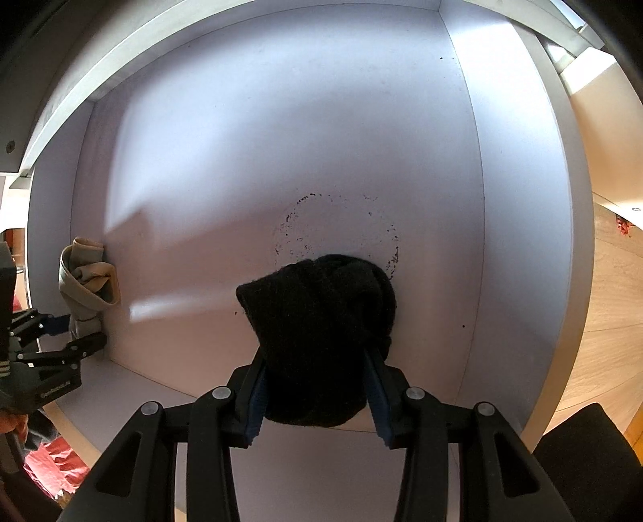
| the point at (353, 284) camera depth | 12.1 centimeters |
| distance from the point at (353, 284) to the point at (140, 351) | 23.8 centimeters |
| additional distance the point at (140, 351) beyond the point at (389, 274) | 6.0 centimeters |
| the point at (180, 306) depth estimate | 18.5 centimeters |
